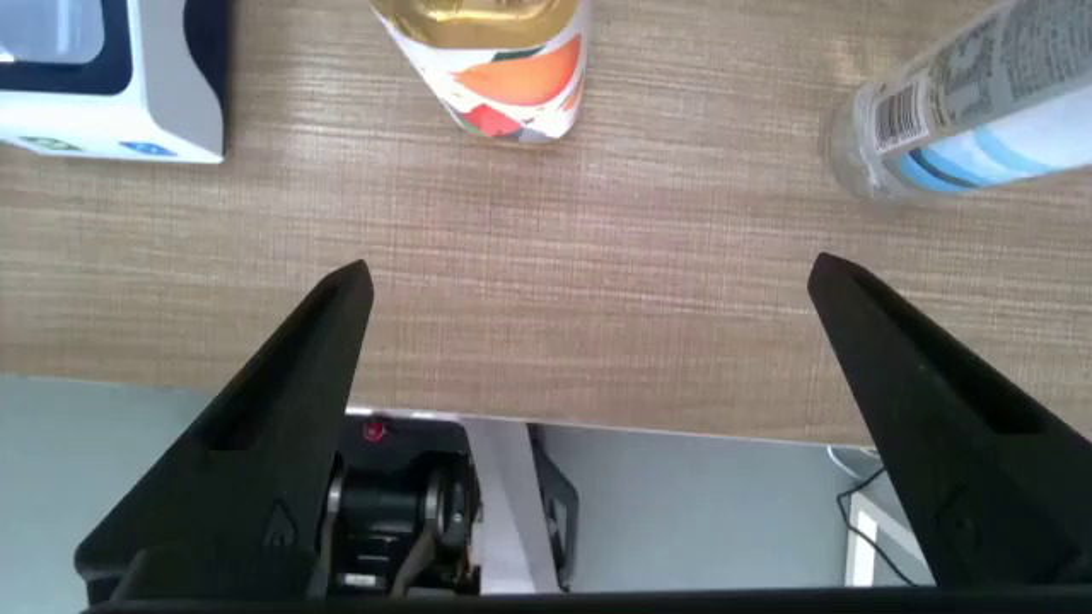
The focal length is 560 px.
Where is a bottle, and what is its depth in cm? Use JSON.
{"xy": [973, 121], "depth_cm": 17.1}
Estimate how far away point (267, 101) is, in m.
0.28
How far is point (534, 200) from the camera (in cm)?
27.5
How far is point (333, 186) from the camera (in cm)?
28.0
